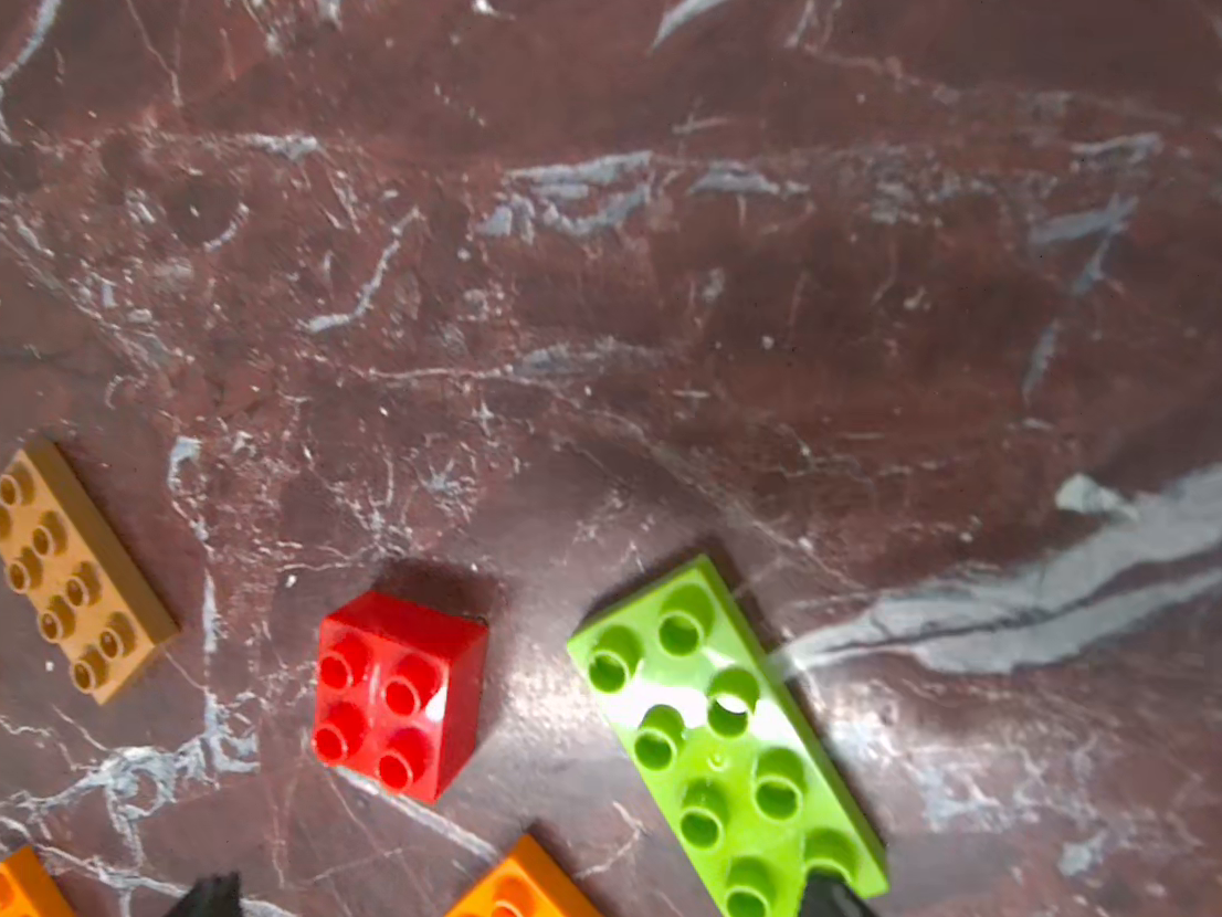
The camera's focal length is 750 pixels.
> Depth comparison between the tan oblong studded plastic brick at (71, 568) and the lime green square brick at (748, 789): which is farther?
tan oblong studded plastic brick
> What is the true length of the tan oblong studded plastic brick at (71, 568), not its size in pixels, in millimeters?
64
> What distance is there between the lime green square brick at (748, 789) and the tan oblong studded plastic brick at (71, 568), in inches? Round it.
7
